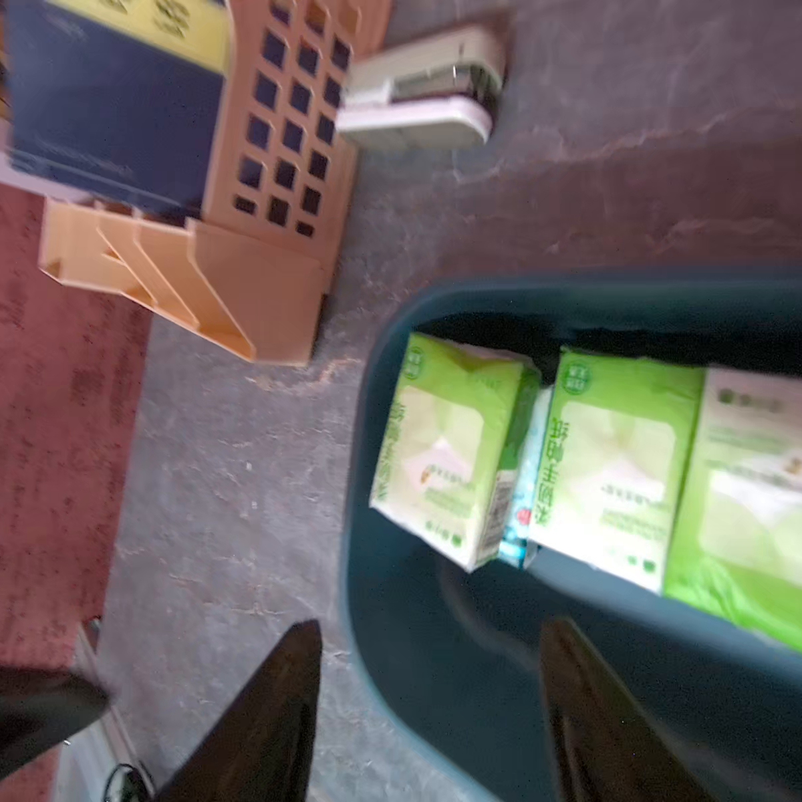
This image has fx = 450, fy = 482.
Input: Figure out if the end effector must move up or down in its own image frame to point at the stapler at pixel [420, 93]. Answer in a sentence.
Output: In the wrist camera image, pointing straight at the stapler at pixel [420, 93] requires the gripper to move up.
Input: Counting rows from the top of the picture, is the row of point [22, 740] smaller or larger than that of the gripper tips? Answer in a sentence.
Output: The row number is larger for point [22, 740].
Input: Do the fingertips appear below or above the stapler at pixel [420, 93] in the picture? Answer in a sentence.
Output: The fingertips appear below the stapler at pixel [420, 93] in the picture.
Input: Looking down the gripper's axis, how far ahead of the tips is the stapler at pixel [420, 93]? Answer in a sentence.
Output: Measured along the approach axis, the fingertips are short of the stapler at pixel [420, 93] by 21.3 centimetres.
